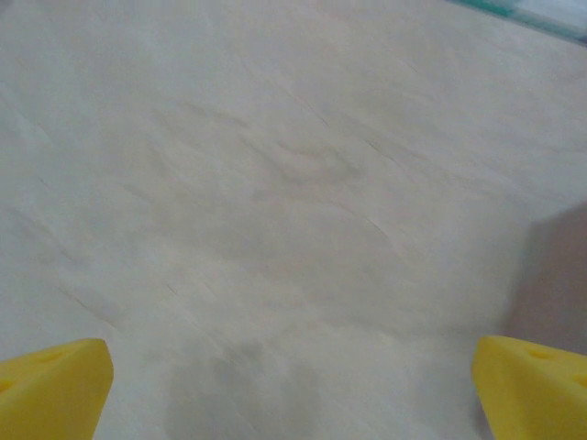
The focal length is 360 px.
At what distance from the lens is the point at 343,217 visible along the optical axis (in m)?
0.27

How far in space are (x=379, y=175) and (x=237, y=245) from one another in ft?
0.41

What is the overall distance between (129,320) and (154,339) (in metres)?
0.02

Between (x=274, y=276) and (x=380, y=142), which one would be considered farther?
(x=380, y=142)

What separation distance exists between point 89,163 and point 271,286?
0.16m

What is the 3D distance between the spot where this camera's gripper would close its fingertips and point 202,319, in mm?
149

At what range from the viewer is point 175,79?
294mm

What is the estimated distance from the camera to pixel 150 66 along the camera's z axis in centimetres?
29.5

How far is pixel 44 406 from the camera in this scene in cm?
7.0

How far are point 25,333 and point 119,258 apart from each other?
0.07 meters

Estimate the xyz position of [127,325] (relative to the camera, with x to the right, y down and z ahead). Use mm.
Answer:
(-100, 65, 221)

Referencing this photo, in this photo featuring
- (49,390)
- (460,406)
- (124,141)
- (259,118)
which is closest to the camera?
(49,390)

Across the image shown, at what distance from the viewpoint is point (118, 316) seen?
22.2 cm

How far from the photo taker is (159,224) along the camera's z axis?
247 mm

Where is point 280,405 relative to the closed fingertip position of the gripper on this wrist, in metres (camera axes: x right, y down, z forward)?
(-0.006, 0.076, 0.124)

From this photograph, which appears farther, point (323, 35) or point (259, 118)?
point (323, 35)

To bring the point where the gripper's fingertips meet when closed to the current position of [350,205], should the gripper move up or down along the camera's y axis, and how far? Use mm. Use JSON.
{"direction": "up", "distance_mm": 47}

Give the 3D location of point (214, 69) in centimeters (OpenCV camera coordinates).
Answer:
(-6.2, -12.8, 30.2)

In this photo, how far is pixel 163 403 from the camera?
8.21 inches

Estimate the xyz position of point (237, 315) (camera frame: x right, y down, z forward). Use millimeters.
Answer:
(-33, 61, 232)

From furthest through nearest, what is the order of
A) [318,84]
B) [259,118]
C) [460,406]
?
[318,84]
[259,118]
[460,406]

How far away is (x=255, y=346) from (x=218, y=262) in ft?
0.20

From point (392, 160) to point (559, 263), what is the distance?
13.6cm

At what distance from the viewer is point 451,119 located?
31.7 centimetres

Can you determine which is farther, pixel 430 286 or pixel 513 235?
pixel 513 235

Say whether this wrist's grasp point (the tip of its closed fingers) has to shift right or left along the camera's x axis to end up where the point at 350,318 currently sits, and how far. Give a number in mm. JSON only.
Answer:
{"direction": "right", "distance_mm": 41}

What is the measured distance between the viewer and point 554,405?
66 millimetres
